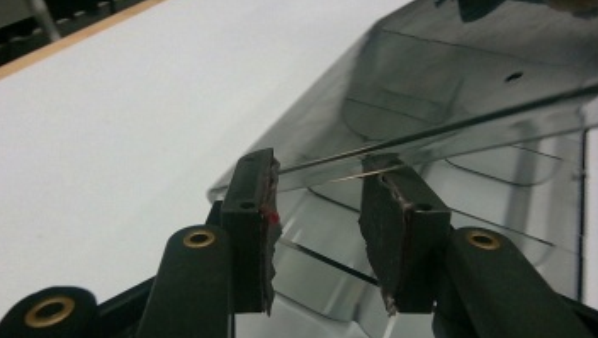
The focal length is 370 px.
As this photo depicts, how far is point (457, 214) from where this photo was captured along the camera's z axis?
0.641 feet

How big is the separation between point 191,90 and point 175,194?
0.113 meters

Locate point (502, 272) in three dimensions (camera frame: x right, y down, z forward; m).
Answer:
(0.035, 0.018, 0.064)

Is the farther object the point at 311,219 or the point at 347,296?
the point at 311,219

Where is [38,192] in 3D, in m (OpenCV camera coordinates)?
(-0.157, 0.014, 0.215)

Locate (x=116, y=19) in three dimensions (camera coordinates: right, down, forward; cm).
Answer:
(-22.9, -18.7, 45.1)

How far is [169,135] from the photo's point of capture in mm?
252

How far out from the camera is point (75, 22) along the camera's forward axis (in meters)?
1.913

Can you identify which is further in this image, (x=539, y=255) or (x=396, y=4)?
(x=396, y=4)

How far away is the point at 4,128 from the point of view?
0.861ft

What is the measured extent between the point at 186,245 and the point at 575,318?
0.064 metres

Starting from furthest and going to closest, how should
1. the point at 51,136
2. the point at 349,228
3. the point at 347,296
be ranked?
the point at 51,136
the point at 349,228
the point at 347,296

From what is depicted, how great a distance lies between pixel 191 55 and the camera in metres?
0.337

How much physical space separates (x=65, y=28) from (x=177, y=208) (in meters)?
2.176

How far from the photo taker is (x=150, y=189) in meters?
0.215

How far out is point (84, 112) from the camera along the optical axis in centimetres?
27.4

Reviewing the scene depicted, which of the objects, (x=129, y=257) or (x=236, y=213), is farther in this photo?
(x=129, y=257)

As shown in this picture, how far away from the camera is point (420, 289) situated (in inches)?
3.16

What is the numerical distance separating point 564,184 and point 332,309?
0.153 m

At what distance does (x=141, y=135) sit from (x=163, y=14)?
0.223m

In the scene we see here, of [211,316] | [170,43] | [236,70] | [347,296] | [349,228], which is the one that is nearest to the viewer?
[211,316]

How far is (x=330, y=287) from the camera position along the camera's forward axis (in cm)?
16.6
